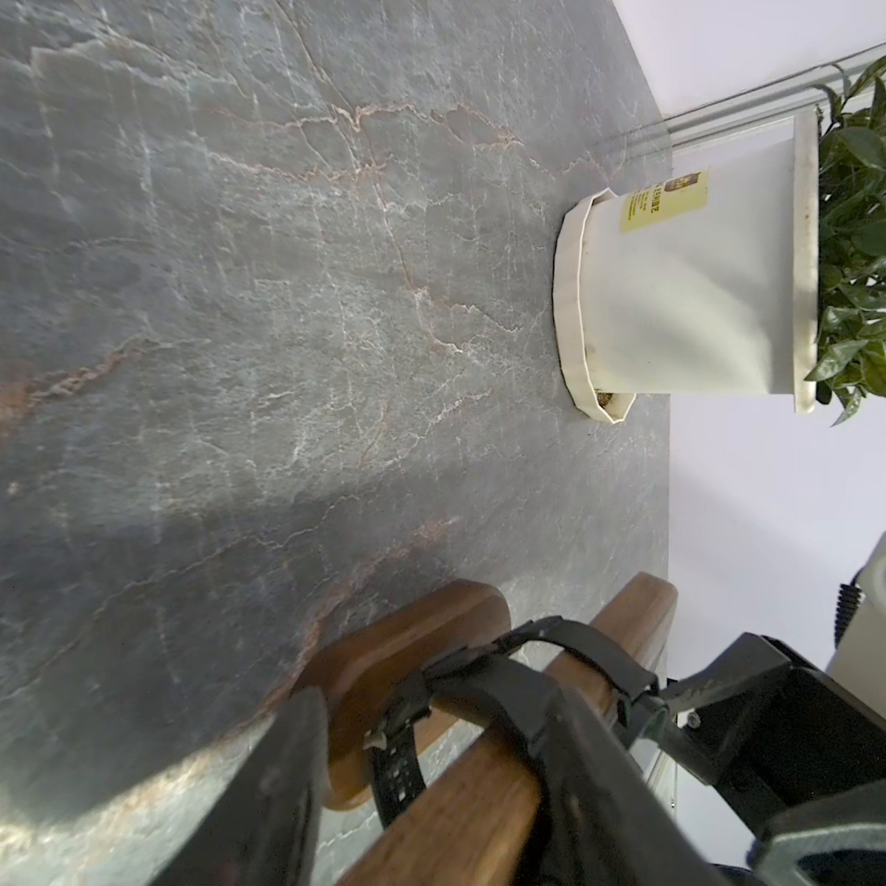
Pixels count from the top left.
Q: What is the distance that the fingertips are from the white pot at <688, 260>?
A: About 288 millimeters
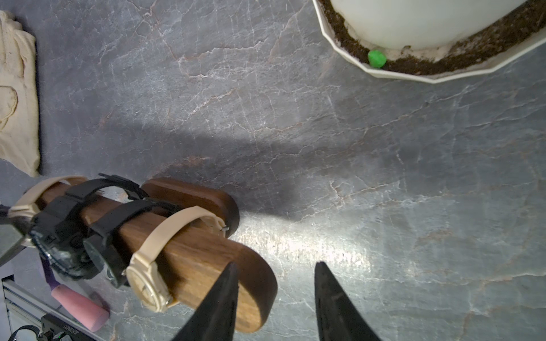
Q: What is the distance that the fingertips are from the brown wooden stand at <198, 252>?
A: About 49 millimeters
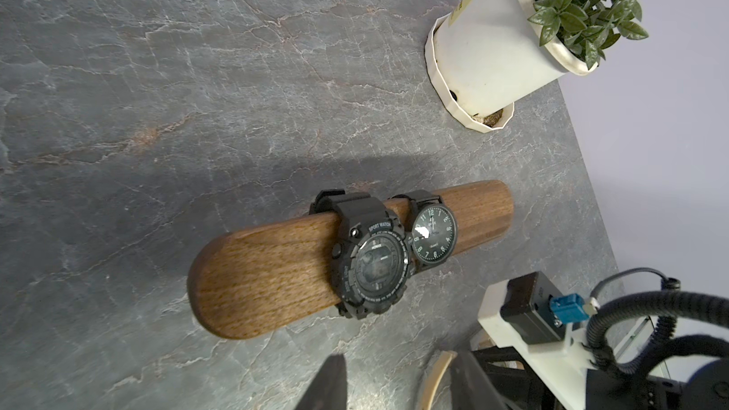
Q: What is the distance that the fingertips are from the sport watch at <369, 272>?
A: About 76 millimeters
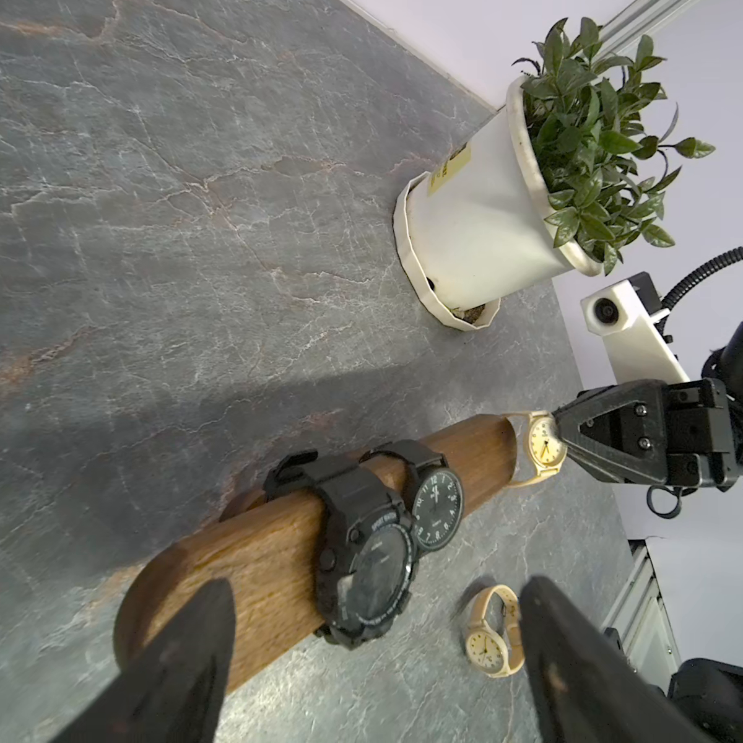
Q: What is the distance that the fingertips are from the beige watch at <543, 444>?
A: About 207 millimeters
